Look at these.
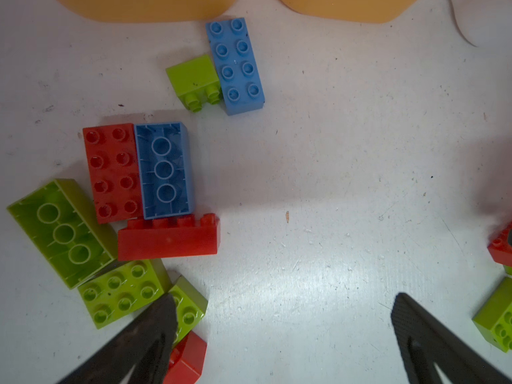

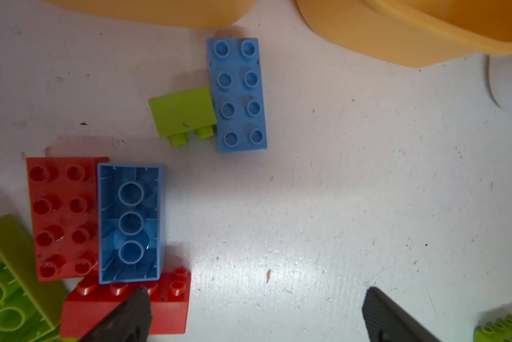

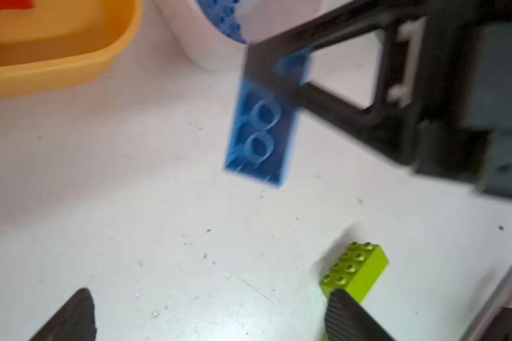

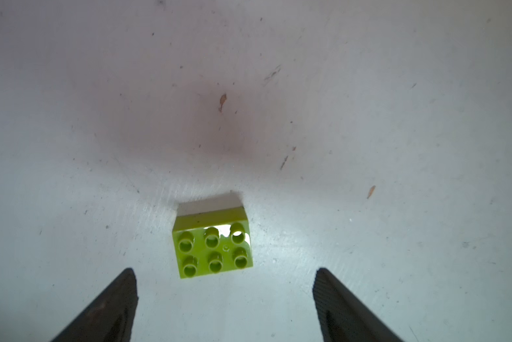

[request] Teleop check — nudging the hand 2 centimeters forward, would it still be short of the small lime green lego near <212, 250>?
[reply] Yes
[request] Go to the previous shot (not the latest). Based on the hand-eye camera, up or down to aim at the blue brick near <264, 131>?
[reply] I'd say up.
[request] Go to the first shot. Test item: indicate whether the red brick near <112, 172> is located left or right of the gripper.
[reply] Left!
